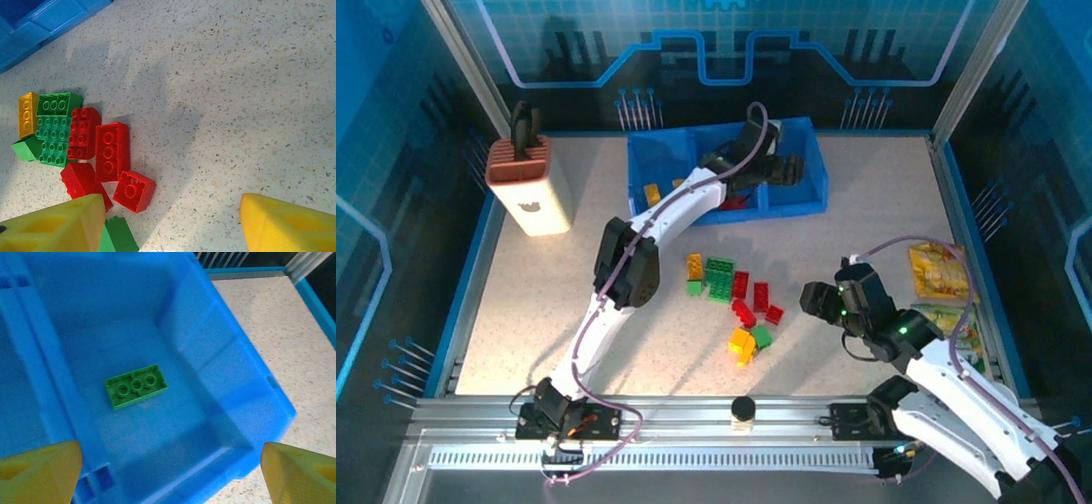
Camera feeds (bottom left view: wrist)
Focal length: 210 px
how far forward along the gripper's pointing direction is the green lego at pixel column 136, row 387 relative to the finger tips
13.4 centimeters.
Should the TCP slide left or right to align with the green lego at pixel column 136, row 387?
Left.
